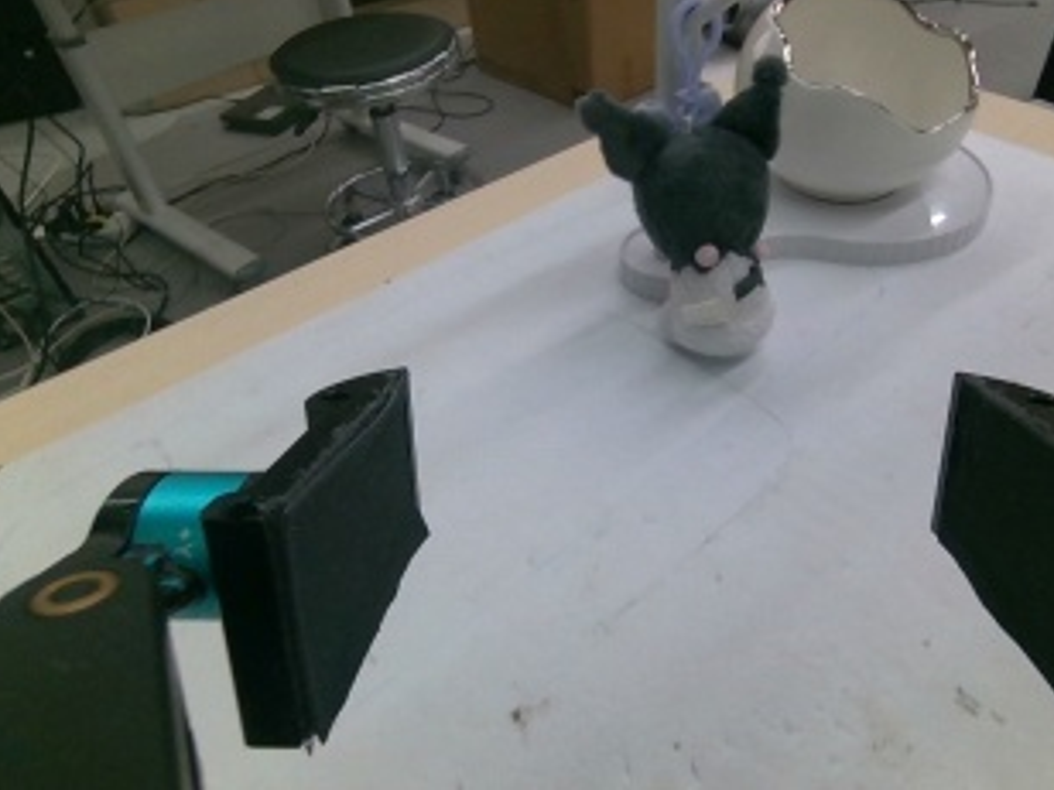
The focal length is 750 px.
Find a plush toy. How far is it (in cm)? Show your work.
Position in the image: (692, 165)
Edge pixels: (689, 126), (734, 355)
Size in the image = sqrt((734 - 689)^2 + (355 - 126)^2) = 233 px
True size: about 10.3 cm
Depth = focal length * true size / size in the image = 750 * 10.3 / 233 = 33.2 cm
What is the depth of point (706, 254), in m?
0.323
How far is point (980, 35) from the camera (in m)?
2.391
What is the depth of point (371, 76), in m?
1.150
